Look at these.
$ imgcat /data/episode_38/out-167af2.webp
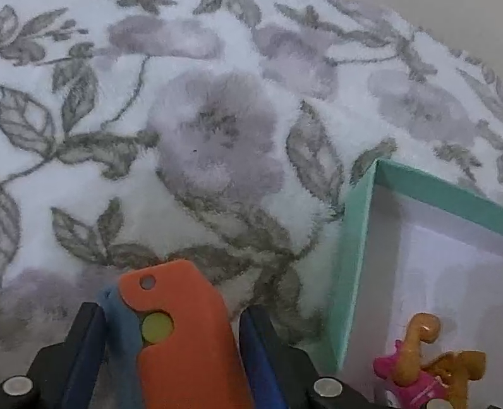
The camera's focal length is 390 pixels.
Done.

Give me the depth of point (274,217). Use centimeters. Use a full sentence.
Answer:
The depth of point (274,217) is 16.0 cm.
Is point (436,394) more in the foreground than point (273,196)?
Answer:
Yes
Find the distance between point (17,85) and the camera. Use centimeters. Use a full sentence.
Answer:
Relative to the camera, point (17,85) sits at a depth of 17.0 cm.
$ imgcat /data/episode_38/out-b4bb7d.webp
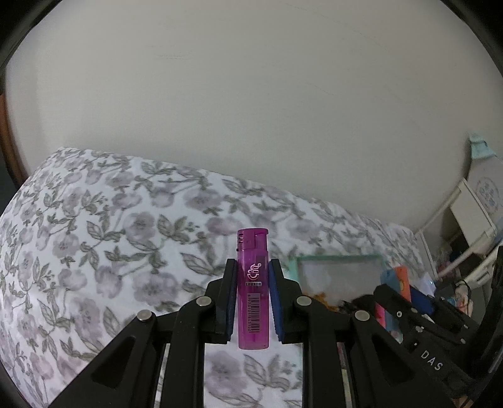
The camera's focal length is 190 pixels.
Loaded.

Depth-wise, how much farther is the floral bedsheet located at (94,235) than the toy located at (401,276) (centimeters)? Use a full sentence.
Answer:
The distance from the camera to the floral bedsheet located at (94,235) exceeds that to the toy located at (401,276) by 13.0 cm.
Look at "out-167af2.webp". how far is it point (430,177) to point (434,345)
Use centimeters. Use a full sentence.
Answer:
The direct distance between point (430,177) and point (434,345) works out to 6.9 cm.
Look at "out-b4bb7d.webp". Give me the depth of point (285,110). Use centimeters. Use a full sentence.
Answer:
The distance from the camera to point (285,110) is 34.2 cm.
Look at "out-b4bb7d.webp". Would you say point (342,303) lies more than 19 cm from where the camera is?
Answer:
Yes
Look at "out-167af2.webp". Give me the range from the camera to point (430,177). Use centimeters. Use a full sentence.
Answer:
The depth at point (430,177) is 14.9 cm.
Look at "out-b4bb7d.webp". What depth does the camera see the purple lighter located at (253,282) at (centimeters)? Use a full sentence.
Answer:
The camera is separated from the purple lighter located at (253,282) by 10.8 cm.
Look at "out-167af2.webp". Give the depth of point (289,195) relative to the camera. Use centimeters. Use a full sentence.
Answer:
The distance between the camera and point (289,195) comes out to 16.6 cm.
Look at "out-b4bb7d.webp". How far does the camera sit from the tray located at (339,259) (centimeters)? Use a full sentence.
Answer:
The tray located at (339,259) sits 33.5 cm from the camera.
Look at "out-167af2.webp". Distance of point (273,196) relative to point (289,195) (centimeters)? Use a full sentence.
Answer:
The real-world distance between point (289,195) and point (273,196) is approximately 0.7 cm.
